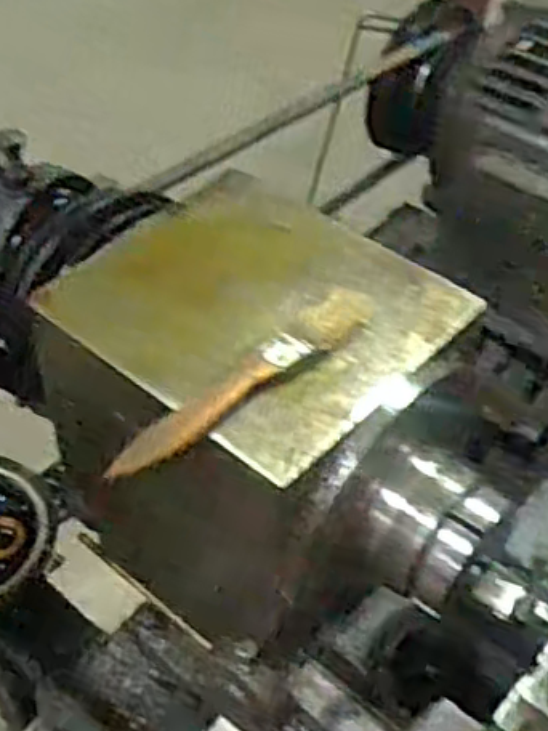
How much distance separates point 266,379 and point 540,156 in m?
0.300

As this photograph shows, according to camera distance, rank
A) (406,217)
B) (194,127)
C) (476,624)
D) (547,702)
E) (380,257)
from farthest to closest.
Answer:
(194,127) > (406,217) > (476,624) > (380,257) > (547,702)

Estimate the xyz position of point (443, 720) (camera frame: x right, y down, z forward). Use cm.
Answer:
(8.6, 18.1, 49.6)

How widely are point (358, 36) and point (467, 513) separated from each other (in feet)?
2.455

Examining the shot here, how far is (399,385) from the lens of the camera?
45.1cm

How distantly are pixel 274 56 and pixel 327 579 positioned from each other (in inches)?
26.70

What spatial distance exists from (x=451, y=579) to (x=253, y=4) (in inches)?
29.95

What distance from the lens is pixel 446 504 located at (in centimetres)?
45.7

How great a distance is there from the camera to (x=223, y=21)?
1.028 metres

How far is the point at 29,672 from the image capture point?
2.264 ft

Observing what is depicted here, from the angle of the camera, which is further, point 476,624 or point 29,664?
point 29,664

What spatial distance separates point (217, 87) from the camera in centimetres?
105.4

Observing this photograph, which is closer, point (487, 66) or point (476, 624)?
point (476, 624)

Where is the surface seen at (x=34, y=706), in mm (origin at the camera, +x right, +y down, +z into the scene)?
(-174, 248, 694)

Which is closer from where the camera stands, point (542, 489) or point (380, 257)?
point (380, 257)

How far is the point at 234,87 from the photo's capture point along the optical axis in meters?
1.059

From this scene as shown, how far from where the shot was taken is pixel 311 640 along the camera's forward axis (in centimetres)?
56.4

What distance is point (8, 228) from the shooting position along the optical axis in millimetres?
579

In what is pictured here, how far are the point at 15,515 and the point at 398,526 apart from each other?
341mm

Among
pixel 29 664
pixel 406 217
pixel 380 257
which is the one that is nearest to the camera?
pixel 380 257

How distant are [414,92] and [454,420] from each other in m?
0.273

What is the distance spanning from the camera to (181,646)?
680 millimetres

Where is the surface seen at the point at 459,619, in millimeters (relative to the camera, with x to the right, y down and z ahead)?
(111, 153, 586)
